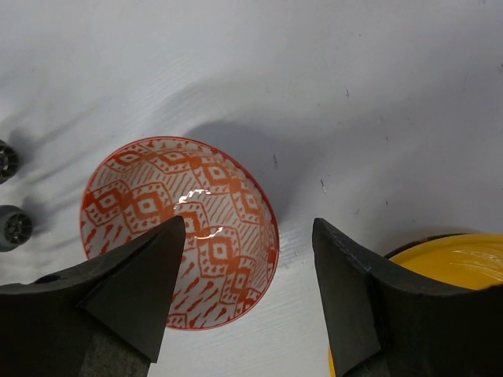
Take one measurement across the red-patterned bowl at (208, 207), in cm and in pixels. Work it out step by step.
Real size ≈ 11.5 cm
Opposite edges: (104, 160), (263, 296)
Size in the image = √((263 - 104)² + (296 - 160)²) = 209 px
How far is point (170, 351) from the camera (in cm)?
26.2
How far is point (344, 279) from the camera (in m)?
0.092
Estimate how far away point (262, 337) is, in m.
0.244
